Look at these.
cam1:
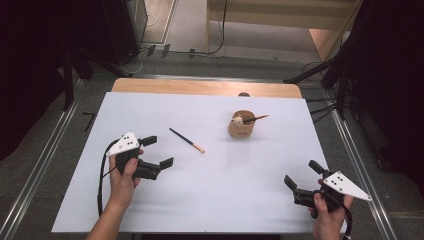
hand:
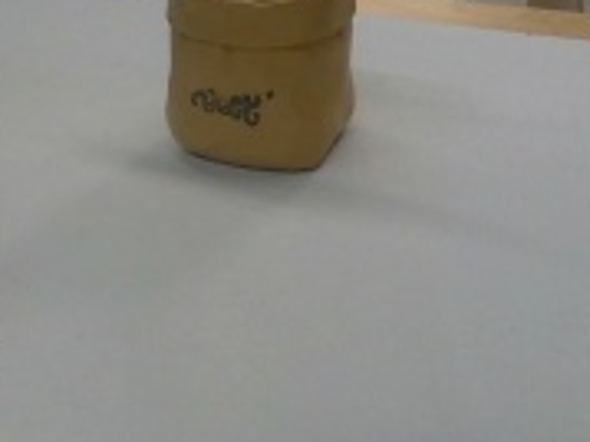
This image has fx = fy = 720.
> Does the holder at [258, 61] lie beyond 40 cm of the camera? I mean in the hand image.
No
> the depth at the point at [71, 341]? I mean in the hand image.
Roughly 23.6 cm from the viewpoint.
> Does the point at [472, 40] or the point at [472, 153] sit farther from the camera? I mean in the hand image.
That's the point at [472, 40].
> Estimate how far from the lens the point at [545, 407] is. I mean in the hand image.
I'd say 20.2 cm.
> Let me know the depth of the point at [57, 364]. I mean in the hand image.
Close to 22.7 cm.
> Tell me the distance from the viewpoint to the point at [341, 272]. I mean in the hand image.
Around 25.7 cm.
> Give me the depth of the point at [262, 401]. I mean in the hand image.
Approximately 21.1 cm.
